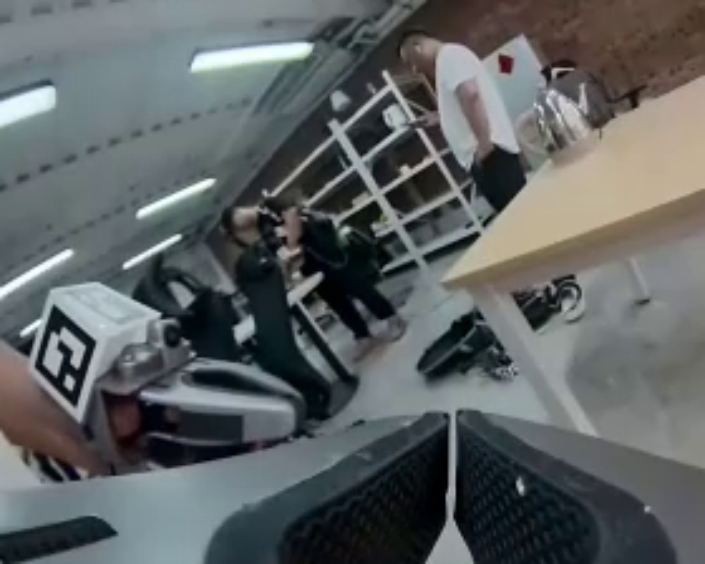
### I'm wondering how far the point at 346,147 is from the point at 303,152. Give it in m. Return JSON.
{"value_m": 1.225}

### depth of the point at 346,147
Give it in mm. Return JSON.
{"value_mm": 3933}

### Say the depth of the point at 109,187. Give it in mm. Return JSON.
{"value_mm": 4156}

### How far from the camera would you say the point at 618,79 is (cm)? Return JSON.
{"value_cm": 241.8}

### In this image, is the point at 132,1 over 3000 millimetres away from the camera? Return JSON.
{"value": false}

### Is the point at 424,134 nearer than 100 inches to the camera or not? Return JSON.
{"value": false}

